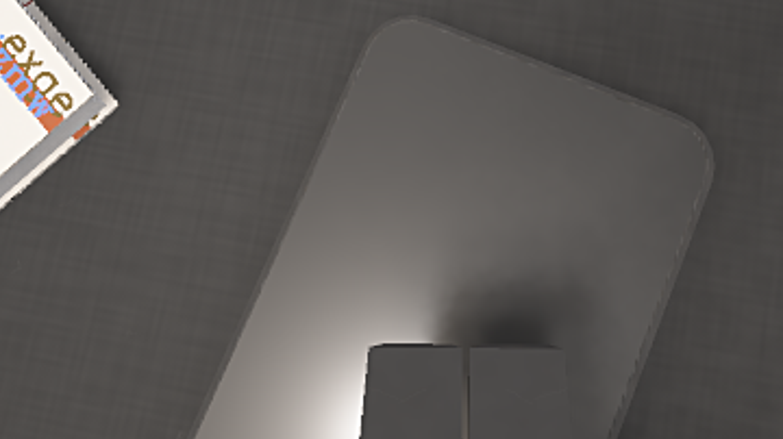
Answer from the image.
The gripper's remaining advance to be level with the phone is 38 mm.
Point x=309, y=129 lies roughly 72 mm from the fingertips.
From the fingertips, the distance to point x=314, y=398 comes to 47 mm.
